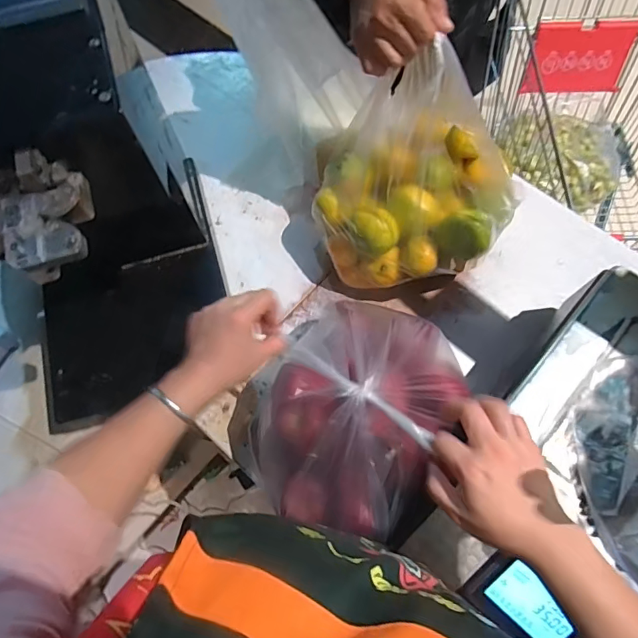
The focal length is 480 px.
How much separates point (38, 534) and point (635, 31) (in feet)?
4.481

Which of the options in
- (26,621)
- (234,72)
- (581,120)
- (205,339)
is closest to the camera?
(26,621)

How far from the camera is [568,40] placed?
1056mm

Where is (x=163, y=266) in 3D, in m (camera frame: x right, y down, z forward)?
(-0.220, -0.075, 0.671)

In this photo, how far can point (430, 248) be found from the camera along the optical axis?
60.6 centimetres

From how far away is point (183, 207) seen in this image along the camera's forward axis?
1.964 feet

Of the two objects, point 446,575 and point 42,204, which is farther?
point 446,575

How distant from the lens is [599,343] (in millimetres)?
519

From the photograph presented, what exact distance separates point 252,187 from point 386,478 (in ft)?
1.674

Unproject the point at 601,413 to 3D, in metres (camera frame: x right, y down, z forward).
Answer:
(0.282, 0.095, 0.475)

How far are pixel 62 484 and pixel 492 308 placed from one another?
0.574m

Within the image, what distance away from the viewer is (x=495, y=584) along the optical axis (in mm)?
510

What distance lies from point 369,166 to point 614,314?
0.322 metres

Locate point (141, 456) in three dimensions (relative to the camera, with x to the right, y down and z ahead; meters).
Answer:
(-0.159, 0.123, 0.426)

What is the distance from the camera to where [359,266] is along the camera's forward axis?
0.662 meters

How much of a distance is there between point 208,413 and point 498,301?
45.0 centimetres

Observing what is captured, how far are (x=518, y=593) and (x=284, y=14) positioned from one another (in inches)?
26.68

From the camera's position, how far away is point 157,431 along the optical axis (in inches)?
17.24

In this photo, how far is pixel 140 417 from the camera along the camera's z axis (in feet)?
1.430

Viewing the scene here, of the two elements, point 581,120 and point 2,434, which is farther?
point 581,120

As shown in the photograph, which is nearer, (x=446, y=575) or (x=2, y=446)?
(x=446, y=575)

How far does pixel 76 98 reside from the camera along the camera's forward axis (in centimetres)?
36.7

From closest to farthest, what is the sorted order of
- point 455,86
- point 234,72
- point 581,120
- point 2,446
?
point 455,86 → point 2,446 → point 234,72 → point 581,120
